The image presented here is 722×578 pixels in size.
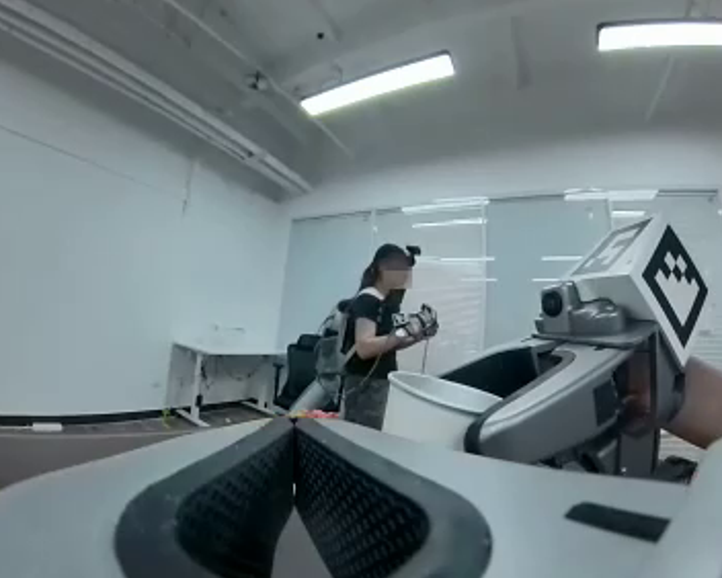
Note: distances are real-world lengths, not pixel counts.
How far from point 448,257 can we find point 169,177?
270.5cm

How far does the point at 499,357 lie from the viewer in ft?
0.73

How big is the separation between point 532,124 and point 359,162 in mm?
1816

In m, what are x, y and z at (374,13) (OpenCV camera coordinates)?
(0.238, -2.358, 2.143)

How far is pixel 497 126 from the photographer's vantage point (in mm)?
2789

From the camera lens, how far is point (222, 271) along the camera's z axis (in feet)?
9.81

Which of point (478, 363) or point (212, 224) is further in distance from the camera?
point (212, 224)

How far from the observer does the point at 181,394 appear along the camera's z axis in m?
2.60

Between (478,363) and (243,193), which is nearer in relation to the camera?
(478,363)

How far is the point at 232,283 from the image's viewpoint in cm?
311.2

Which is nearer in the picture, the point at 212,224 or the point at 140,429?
the point at 140,429

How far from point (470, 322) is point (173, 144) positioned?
10.504 ft

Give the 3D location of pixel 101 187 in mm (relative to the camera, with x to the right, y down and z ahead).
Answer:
(-2043, -818, 1838)

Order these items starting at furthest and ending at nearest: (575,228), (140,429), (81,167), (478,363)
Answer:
(575,228) > (140,429) > (81,167) > (478,363)

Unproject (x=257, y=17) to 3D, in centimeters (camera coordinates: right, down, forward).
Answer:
(-81.8, -250.1, 212.4)

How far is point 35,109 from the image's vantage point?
1260mm

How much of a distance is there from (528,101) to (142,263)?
3931 millimetres

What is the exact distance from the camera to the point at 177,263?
2526mm

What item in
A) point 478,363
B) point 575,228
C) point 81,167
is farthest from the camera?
point 575,228

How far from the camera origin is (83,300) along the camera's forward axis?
1.76m

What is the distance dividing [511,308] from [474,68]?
225.1cm

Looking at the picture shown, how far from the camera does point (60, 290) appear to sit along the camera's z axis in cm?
160.3

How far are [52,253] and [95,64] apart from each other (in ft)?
4.71
